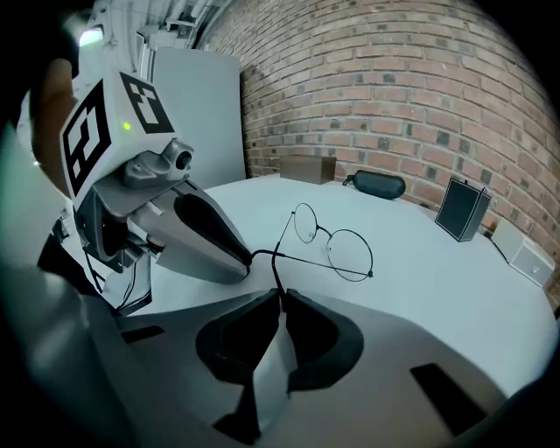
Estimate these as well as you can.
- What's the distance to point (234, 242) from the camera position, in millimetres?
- approx. 137mm
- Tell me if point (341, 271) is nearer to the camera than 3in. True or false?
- false
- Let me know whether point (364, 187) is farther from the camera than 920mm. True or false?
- false
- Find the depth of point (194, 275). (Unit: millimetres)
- approx. 94mm
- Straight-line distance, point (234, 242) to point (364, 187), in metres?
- approx. 0.411m
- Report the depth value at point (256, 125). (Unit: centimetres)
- approx. 68.8cm
